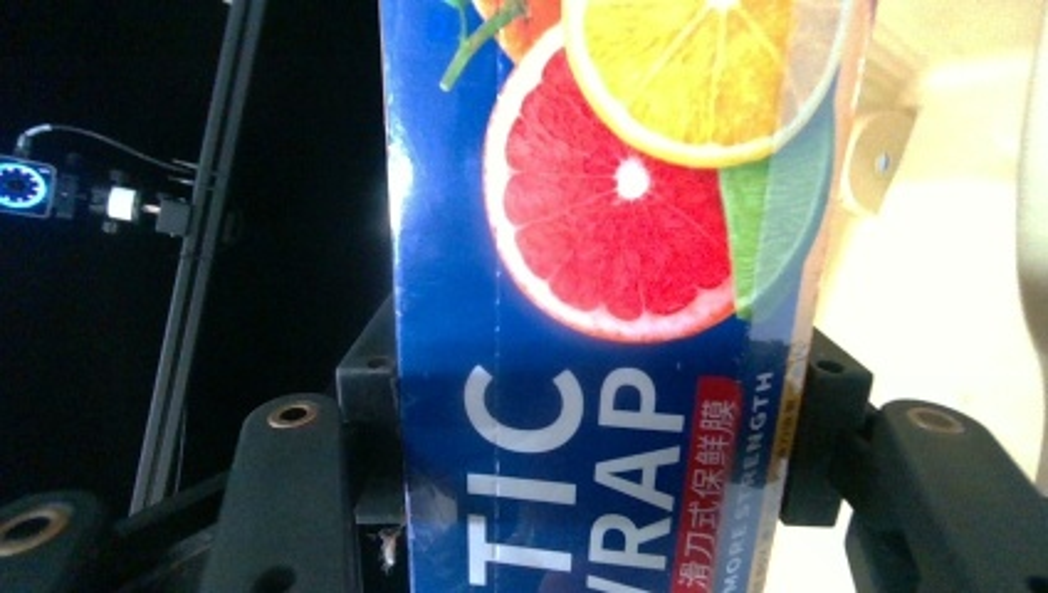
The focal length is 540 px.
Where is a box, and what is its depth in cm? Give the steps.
Pixel: (609, 189)
Edges: (396, 296), (814, 296)
Size in pixels = 814 - 396 = 418 px
True size ≈ 5.0 cm
Depth = focal length · true size / size in pixels = 540 · 5.0 / 418 = 6.5 cm
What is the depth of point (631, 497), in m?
0.071
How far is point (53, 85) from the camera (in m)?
0.678
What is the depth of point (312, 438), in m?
0.068
